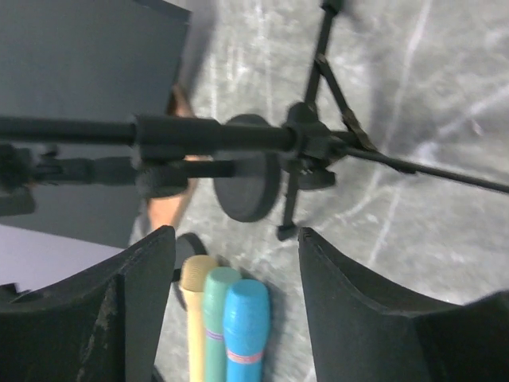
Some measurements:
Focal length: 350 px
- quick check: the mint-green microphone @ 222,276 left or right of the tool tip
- left
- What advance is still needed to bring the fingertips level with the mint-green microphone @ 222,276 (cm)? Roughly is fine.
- 8 centimetres
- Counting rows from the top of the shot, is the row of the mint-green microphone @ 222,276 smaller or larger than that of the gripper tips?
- larger
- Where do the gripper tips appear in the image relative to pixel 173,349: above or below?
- above
